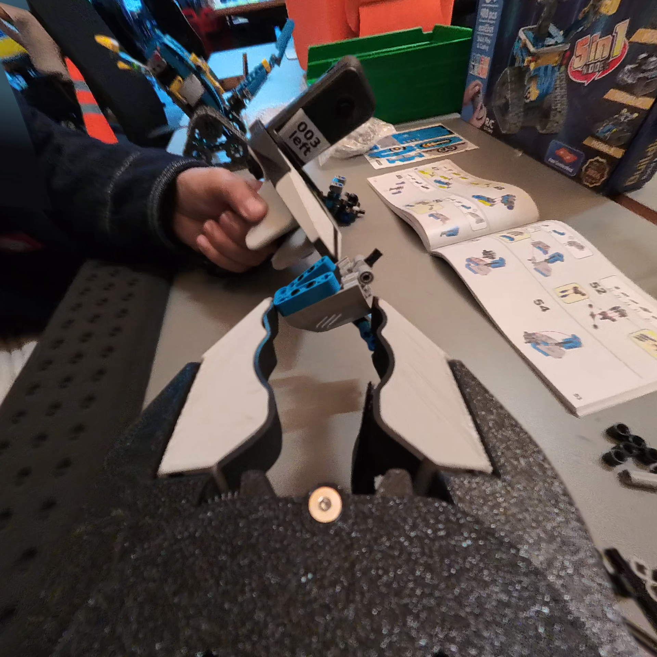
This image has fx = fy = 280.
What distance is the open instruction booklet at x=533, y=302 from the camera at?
About 228mm
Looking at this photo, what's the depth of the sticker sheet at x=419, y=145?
About 457mm
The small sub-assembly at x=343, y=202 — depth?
About 325mm
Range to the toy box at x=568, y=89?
About 318mm
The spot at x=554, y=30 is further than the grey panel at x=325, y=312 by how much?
About 182mm
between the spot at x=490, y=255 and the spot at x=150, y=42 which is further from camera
The spot at x=150, y=42
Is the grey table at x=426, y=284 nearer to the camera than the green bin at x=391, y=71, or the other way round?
The grey table
